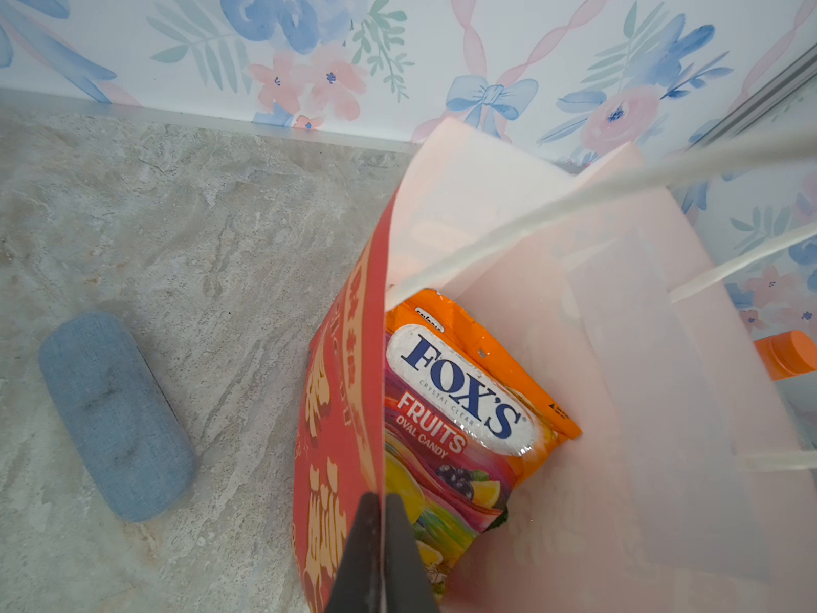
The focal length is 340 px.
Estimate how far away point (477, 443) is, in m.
0.197
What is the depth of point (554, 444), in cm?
19.7
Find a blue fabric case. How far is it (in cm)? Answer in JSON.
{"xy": [118, 417], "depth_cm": 25.3}
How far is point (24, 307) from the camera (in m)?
0.293
